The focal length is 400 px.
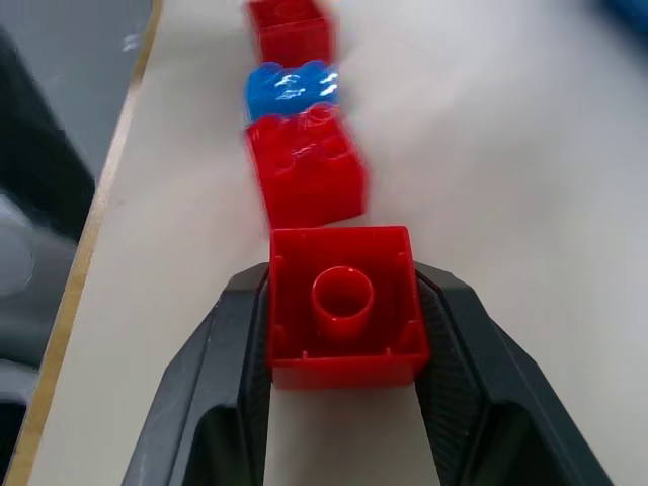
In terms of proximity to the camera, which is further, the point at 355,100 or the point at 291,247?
the point at 355,100

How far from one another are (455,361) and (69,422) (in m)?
0.090

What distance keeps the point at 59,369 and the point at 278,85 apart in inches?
4.28

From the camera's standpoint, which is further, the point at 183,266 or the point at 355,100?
the point at 355,100

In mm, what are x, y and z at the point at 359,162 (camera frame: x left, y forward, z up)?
(-11, 110, 22)

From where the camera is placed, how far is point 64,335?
11.0 cm

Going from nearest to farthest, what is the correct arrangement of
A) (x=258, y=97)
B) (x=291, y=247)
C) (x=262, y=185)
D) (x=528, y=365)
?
(x=528, y=365) < (x=291, y=247) < (x=262, y=185) < (x=258, y=97)

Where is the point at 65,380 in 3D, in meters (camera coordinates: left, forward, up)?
(0.064, 0.100, -0.035)

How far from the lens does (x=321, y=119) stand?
0.119 m

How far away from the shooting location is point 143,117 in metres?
0.156

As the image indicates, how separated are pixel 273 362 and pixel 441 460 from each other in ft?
0.114

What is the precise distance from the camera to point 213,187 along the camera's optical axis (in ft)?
0.436

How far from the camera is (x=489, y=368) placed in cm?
6.1

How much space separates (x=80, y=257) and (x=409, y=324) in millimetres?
102

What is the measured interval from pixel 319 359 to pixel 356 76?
0.414ft

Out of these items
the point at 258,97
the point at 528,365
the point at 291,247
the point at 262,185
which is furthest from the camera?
the point at 258,97

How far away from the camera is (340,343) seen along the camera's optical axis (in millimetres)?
83

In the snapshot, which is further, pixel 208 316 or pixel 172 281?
pixel 172 281

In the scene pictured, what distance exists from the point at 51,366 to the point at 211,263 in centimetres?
5.0

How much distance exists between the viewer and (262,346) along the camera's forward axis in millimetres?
71

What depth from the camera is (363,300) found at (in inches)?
3.33

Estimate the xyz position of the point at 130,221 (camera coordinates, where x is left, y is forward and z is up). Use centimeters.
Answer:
(6.0, 12.8, 0.6)

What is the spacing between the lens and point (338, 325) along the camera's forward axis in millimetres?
79
